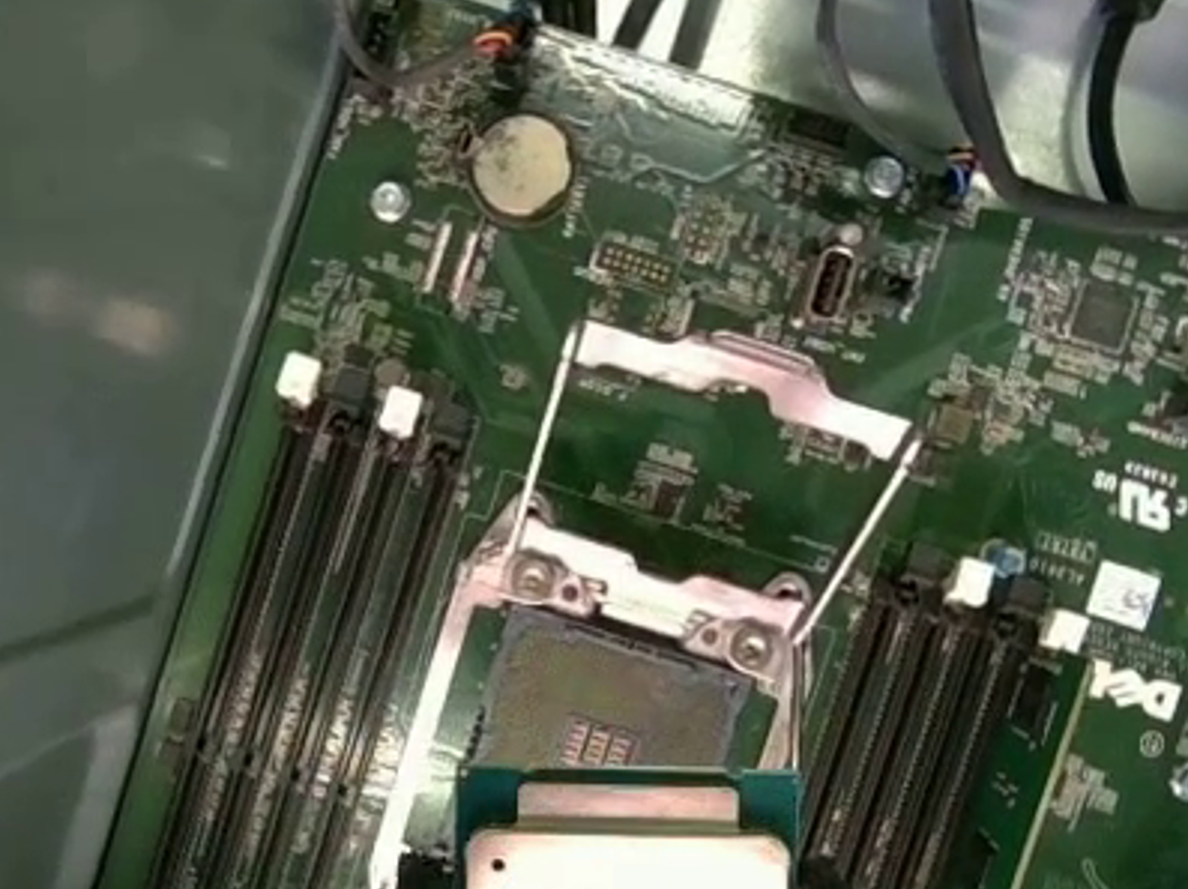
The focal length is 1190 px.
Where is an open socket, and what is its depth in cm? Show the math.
Pixel: (611, 701)
Endpoints: (485, 684), (737, 734)
Size in the image = √((737 − 485)² + (734 − 684)²) = 257 px
True size ≈ 5.3 cm
Depth = focal length × true size / size in the image = 1190 × 5.3 / 257 = 24.5 cm
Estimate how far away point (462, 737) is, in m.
0.247
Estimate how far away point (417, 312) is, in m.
0.246
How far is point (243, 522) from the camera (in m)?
0.247
